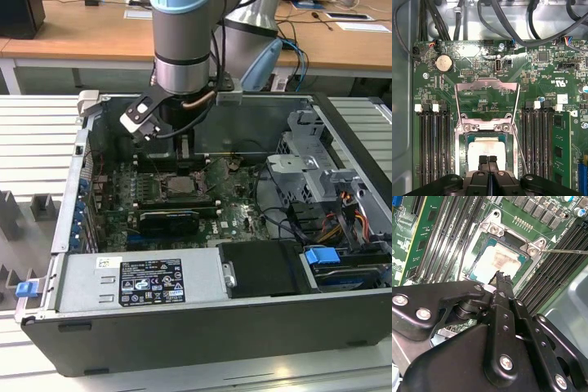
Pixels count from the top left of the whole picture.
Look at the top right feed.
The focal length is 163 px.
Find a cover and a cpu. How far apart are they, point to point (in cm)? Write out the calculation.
Cover: pixel (472, 86), depth ≈ 19.5 cm
Cpu: pixel (486, 148), depth ≈ 18.9 cm
Gap in the image plane ≈ 7.4 cm
Depth gap = 19.5 - 18.9 = 0.6 cm
Total distance = √(gap in the image plane² + depth gap²) = √(7.4² + 0.6²) = 7.4 cm
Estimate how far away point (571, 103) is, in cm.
19.8
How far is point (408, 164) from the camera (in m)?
0.19
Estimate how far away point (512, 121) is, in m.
0.20
